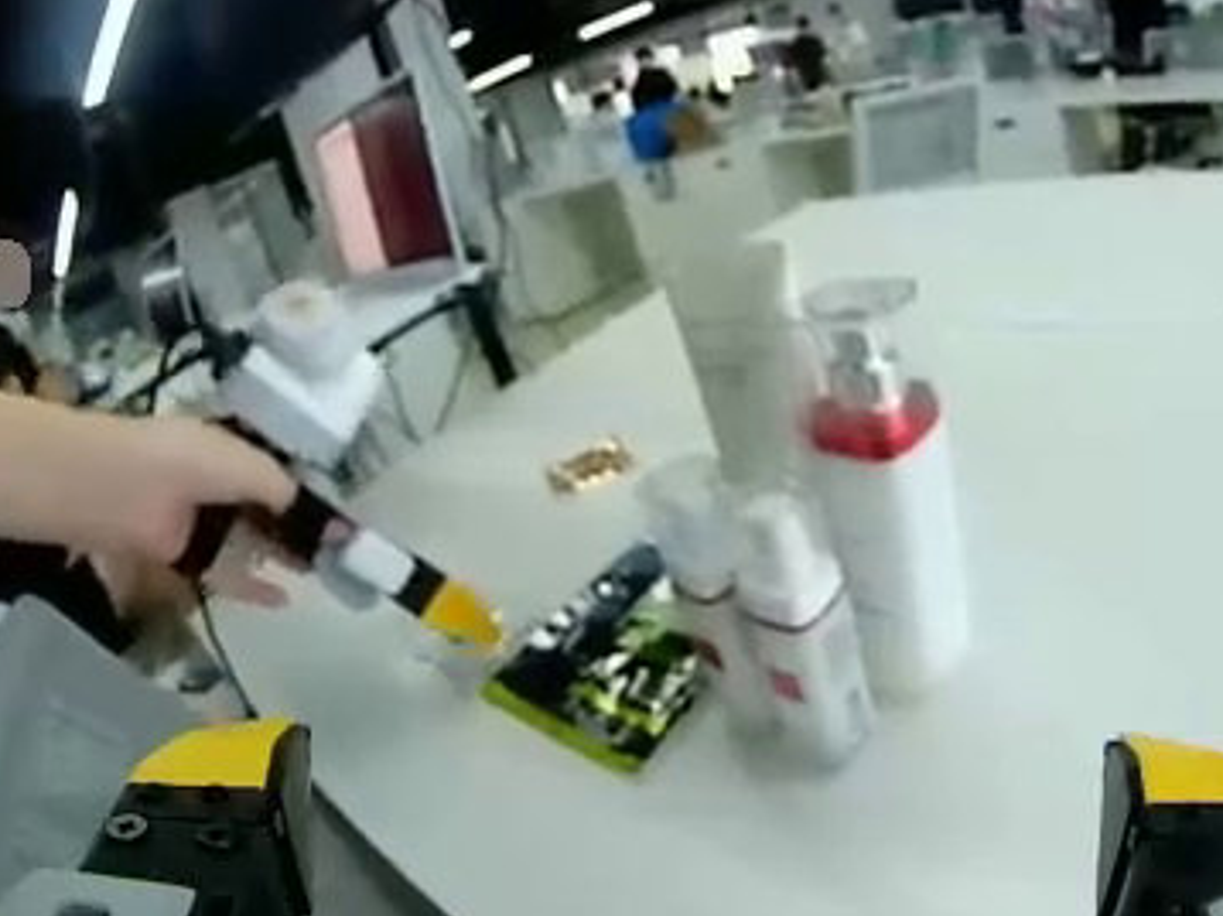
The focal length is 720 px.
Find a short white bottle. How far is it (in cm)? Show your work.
Pixel: (794, 606)
Opposite edges: (750, 641), (853, 616)
Span in the image = sqrt((853 - 750)^2 + (641 - 616)^2) = 106 px
True span ≈ 3.5 cm
Depth = focal length * true span / span in the image = 720 * 3.5 / 106 = 23.8 cm
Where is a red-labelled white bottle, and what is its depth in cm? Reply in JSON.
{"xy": [879, 442], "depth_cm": 22.1}
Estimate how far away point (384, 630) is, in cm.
42.5
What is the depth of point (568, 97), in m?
4.954
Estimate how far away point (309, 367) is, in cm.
30.2
